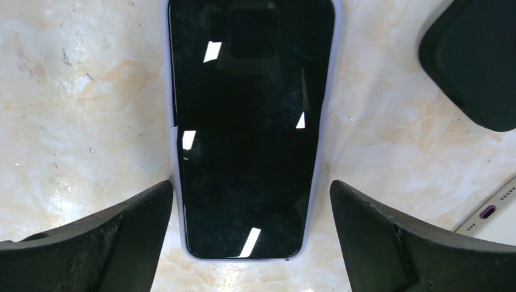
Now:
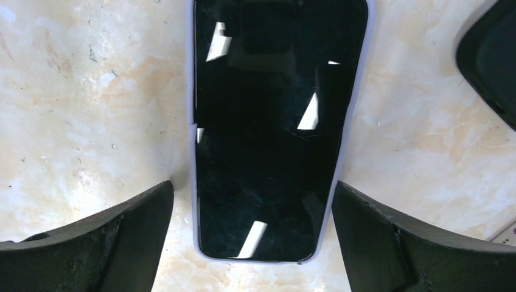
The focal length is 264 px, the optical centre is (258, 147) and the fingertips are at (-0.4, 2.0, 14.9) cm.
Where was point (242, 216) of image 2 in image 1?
[228, 216]
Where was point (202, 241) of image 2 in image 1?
[190, 242]
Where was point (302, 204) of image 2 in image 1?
[292, 203]
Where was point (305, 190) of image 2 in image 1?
[287, 186]
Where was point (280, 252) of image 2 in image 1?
[267, 249]
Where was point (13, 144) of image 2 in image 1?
out of view
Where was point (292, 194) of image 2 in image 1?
[275, 192]
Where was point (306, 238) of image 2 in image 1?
[292, 234]
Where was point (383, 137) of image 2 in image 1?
[356, 131]
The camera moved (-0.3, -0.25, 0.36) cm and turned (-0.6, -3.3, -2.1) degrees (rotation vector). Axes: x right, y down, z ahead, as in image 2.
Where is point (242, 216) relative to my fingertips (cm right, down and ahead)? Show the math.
Same point in image 1: (228, 216)
Lens distortion: small
Corrected for the turn = (228, 216) rotated by (0.6, 3.3, 2.1) degrees = (241, 212)
Shift in y = 212 − 216 = -4 px, too small to triangulate
Estimated depth ≈ 14.8 cm
Right of the camera = (x − centre x) × depth ÷ focal length = (242 − 258) × 14.8 ÷ 264 = -0.9 cm
Down from the camera = (y − centre y) × depth ÷ focal length = (216 − 147) × 14.8 ÷ 264 = 3.9 cm
From the fingertips = (right, down, depth) − fingertips = (-0.9, 3.9, 14.8) − (-0.4, 2.0, 14.9) = (-0.5, 1.9, -0.1) cm
Would closing now pinch that exact spot? maybe
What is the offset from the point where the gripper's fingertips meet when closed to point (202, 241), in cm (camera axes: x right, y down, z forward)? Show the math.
Same point in image 1: (190, 242)
Lens distortion: small
Corrected for the turn = (190, 242) rotated by (0.6, 3.3, 2.1) degrees = (203, 235)
Shift in y = 235 − 241 = -6 px, too small to triangulate
Estimated depth ≈ 15.6 cm
Right of the camera = (x − centre x) × depth ÷ focal length = (202 − 258) × 15.6 ÷ 264 = -3.3 cm
Down from the camera = (y − centre y) × depth ÷ focal length = (241 − 147) × 15.6 ÷ 264 = 5.6 cm
From the fingertips = (right, down, depth) − fingertips = (-3.3, 5.6, 15.6) − (-0.4, 2.0, 14.9) = (-2.9, 3.6, 0.7) cm
Would closing now pinch that exact spot? no
